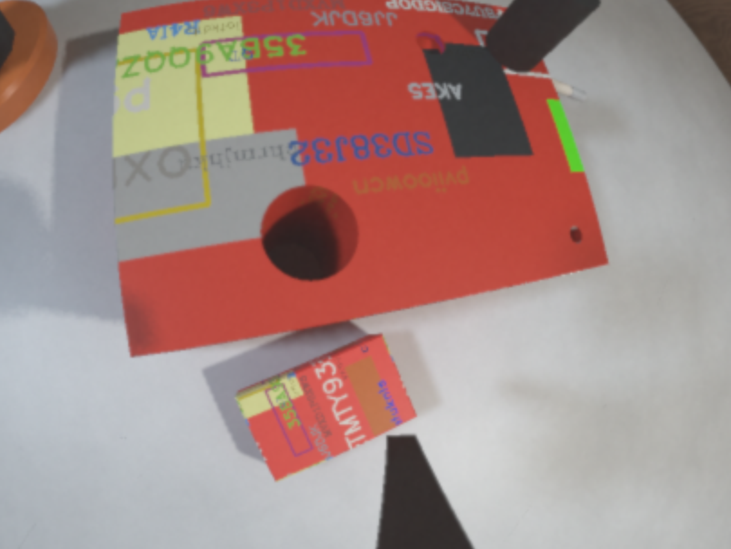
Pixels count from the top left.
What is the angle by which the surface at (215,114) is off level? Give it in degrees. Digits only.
0
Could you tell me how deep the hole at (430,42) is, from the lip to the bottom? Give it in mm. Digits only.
4
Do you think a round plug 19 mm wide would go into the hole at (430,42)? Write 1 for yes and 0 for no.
0
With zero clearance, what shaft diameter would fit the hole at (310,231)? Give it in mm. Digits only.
26
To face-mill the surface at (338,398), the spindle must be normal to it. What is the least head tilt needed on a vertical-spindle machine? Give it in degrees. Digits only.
0
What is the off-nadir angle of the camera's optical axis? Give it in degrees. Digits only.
17
